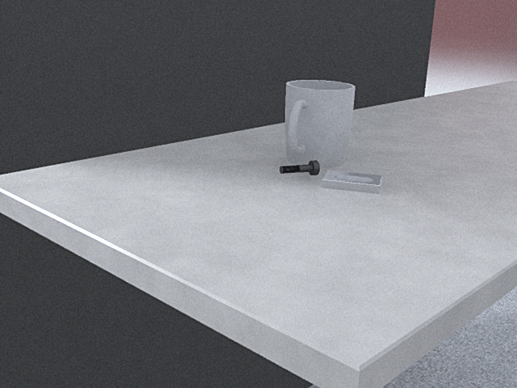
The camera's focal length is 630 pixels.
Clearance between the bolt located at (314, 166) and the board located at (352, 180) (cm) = 1.0
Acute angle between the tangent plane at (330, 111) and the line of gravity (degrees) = 1
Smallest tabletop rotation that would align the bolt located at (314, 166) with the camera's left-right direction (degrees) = 20
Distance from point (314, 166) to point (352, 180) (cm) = 5.4
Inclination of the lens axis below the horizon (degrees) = 18
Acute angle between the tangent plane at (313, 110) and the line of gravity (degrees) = 1
